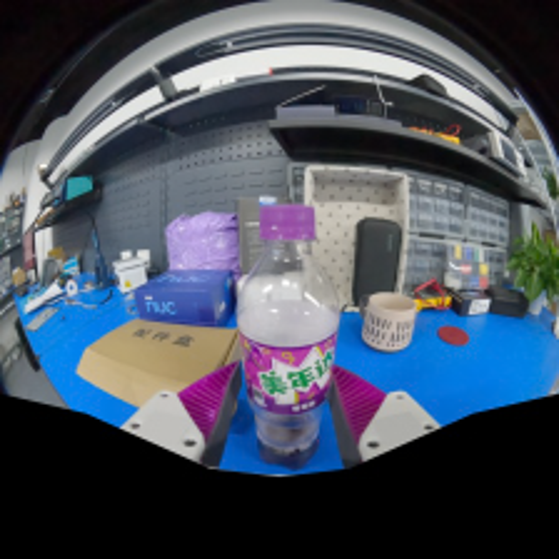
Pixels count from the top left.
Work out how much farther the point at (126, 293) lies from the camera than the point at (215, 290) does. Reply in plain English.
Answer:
26.4 centimetres behind.
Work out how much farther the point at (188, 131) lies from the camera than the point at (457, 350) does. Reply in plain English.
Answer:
39.7 centimetres behind.
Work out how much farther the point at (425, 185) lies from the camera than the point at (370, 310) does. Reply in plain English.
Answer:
12.0 centimetres behind.
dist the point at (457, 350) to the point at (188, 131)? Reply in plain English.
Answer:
Somewhere around 114.4 centimetres.
